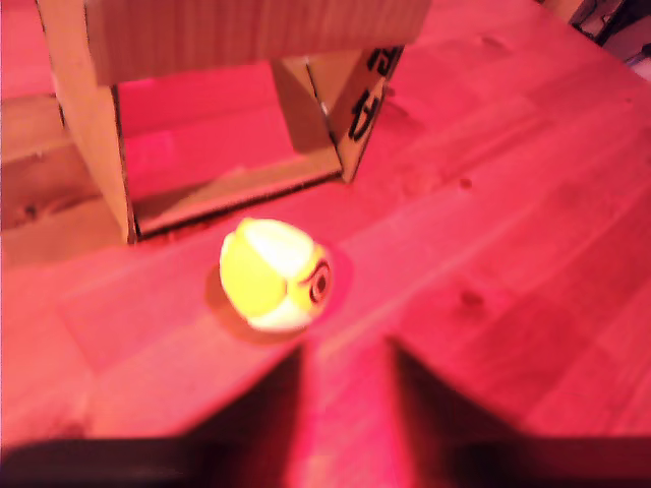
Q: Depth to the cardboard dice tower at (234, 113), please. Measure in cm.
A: approximately 27.1 cm
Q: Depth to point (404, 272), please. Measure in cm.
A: approximately 28.2 cm
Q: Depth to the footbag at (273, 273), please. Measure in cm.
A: approximately 20.8 cm
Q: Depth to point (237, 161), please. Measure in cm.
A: approximately 26.8 cm
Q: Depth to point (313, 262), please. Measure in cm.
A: approximately 21.5 cm
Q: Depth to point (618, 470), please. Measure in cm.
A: approximately 5.4 cm
